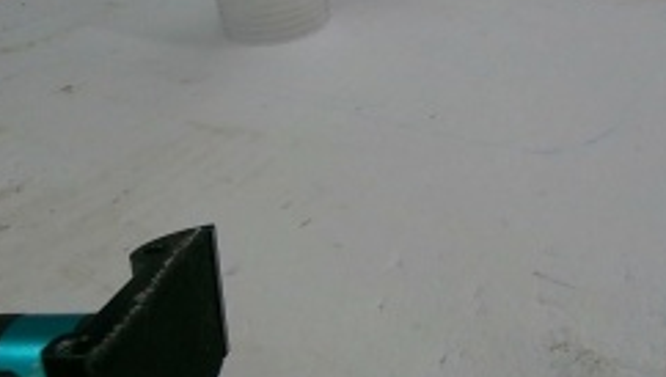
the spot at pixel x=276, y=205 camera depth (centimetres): 23
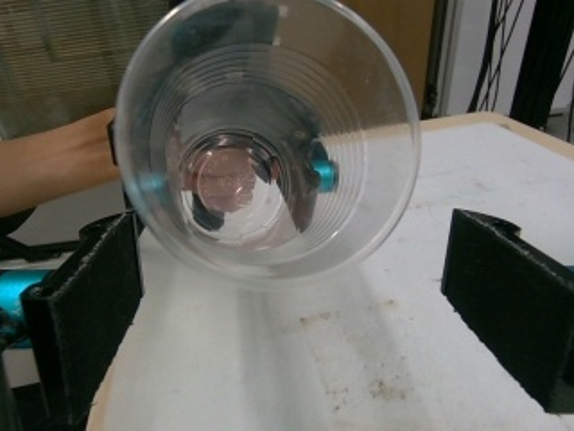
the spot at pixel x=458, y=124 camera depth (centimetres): 65
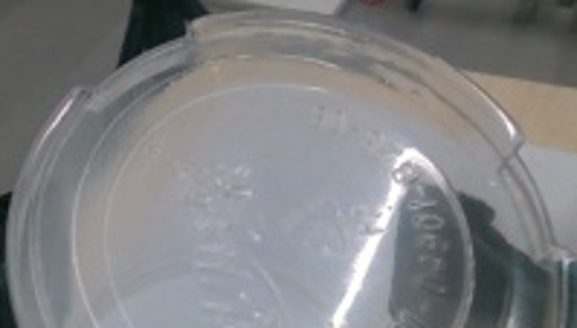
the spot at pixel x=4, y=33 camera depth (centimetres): 194
